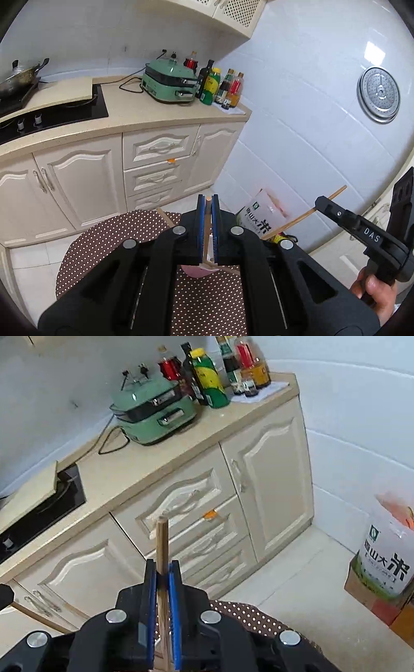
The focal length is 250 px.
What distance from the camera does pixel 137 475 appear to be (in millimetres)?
714

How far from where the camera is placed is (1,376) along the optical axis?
0.72m

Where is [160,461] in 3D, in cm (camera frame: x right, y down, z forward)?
(-13.5, -12.7, 73.1)

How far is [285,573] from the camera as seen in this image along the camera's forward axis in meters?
1.18

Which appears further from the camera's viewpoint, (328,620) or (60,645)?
(328,620)

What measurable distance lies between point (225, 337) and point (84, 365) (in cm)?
61.9

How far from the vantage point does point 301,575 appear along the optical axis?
114.0 centimetres

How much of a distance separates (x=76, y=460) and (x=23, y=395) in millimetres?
403

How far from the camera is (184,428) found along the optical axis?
33.55 inches

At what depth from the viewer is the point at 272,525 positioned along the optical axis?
111.1 cm

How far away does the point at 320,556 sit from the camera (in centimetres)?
117.8

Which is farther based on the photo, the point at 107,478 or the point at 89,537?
the point at 107,478

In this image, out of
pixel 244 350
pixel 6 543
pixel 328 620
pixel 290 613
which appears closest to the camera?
pixel 6 543

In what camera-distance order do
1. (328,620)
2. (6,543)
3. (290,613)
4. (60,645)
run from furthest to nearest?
1. (290,613)
2. (328,620)
3. (6,543)
4. (60,645)

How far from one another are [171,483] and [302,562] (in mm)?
813

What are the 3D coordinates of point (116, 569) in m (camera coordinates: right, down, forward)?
(-0.292, 0.217, 0.780)

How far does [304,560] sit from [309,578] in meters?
0.10

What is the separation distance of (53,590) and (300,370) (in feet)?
3.75

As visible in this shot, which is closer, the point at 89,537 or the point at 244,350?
the point at 89,537

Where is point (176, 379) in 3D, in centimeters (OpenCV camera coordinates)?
(-11.0, -51.8, 96.5)

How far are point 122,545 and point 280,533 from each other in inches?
29.34

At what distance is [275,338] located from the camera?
76.7cm

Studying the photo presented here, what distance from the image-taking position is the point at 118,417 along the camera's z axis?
89.8 centimetres
